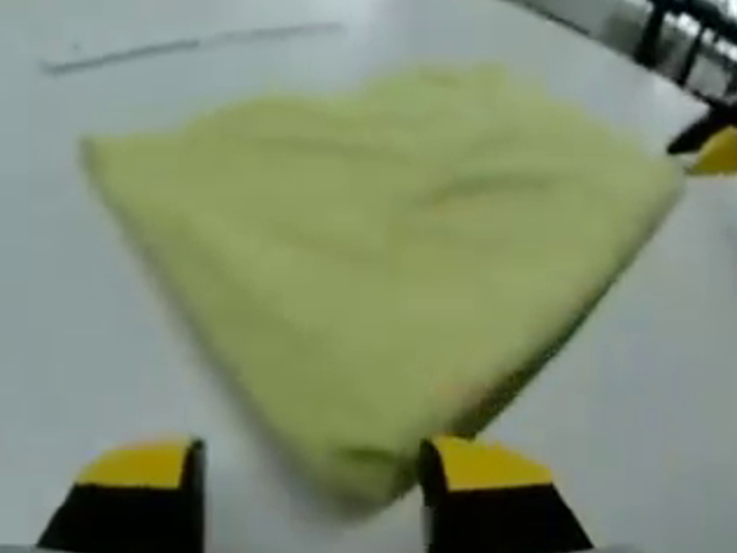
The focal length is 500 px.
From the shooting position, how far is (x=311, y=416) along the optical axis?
144 mm

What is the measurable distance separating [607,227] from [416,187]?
0.373 feet

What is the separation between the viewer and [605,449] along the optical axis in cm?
15.4

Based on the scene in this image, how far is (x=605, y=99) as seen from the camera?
0.434 meters

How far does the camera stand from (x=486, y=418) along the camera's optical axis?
15.6 cm

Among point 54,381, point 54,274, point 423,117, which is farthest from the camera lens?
point 423,117

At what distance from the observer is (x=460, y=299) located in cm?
19.2

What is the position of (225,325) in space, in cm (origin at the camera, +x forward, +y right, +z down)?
(16.0, -4.7, 1.7)

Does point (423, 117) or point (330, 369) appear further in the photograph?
point (423, 117)

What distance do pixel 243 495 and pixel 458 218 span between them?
15.7 centimetres

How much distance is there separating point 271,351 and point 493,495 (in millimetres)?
89

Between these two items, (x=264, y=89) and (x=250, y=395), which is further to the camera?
(x=264, y=89)

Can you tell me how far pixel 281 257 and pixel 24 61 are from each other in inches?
11.80

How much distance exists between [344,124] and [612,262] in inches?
6.53

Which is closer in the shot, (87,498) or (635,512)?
(87,498)

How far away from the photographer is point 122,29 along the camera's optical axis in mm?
360

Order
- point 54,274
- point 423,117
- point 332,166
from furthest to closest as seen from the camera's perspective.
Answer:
point 423,117
point 332,166
point 54,274

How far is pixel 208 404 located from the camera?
0.141 metres

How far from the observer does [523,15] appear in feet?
2.232

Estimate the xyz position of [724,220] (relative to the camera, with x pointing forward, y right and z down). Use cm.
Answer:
(30.5, 27.2, -3.4)

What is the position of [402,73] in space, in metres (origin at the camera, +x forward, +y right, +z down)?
(0.353, 0.028, -0.152)

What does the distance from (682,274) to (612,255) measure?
0.172ft

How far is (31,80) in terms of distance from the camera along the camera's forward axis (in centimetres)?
27.0
